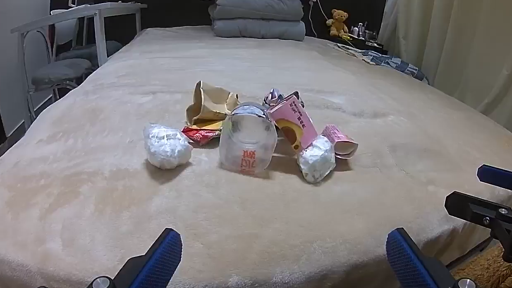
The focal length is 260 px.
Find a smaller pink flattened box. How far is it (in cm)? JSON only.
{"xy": [340, 142], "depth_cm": 32.8}
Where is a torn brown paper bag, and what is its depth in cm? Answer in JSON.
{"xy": [210, 104], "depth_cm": 33.4}
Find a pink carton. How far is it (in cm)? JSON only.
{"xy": [293, 123], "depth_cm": 30.0}
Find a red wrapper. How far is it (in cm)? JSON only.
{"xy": [199, 135], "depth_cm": 31.9}
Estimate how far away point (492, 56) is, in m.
1.003
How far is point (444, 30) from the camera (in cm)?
136.8
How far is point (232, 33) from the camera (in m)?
1.407
